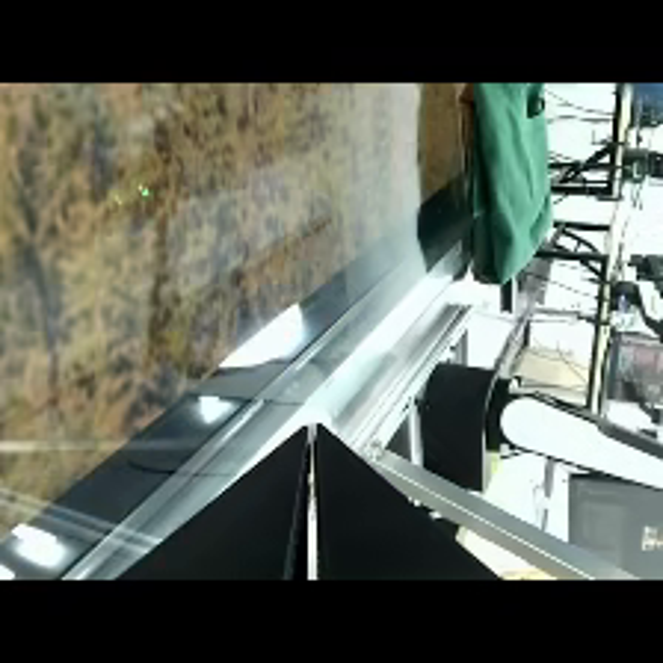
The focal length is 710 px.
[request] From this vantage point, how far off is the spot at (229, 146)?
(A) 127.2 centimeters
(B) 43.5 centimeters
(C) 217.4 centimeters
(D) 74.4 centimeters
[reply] B
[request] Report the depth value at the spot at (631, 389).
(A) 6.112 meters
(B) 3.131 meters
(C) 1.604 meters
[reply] B
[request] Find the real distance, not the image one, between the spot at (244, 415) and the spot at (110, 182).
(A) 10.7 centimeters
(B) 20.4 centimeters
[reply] B
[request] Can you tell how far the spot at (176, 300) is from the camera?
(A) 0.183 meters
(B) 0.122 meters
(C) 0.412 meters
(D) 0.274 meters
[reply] C
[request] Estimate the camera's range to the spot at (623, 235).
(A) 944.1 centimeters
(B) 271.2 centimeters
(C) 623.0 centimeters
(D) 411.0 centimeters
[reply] B
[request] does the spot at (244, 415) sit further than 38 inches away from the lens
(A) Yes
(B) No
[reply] B
